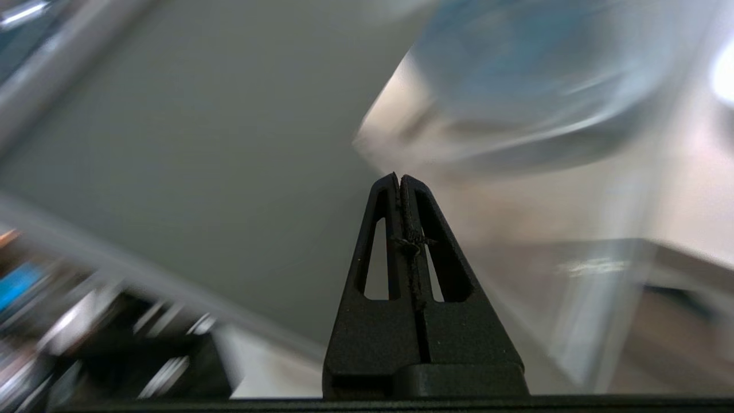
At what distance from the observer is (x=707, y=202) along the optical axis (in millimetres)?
407

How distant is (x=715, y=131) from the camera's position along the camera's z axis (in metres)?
0.41
